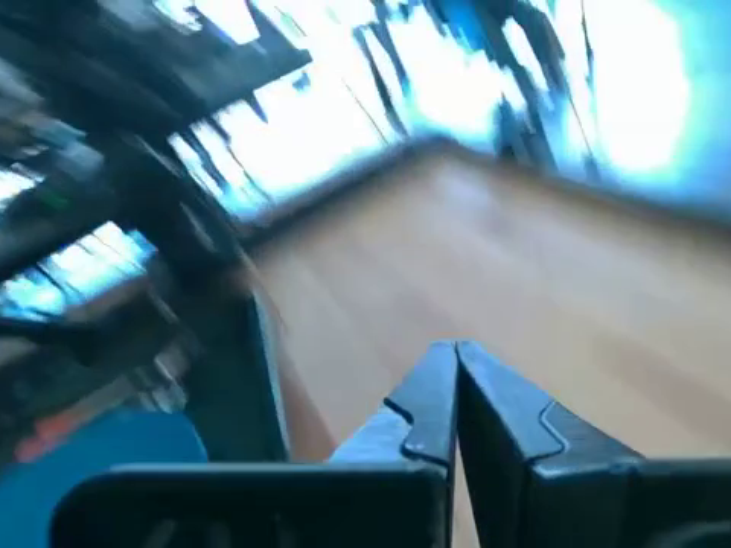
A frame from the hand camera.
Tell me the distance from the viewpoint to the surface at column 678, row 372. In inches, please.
11.0 in
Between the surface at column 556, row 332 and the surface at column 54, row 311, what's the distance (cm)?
55.4 cm
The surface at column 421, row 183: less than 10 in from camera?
No
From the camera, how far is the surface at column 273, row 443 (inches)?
14.3 in
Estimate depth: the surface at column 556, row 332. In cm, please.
34.1 cm
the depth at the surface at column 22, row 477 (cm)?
42.6 cm
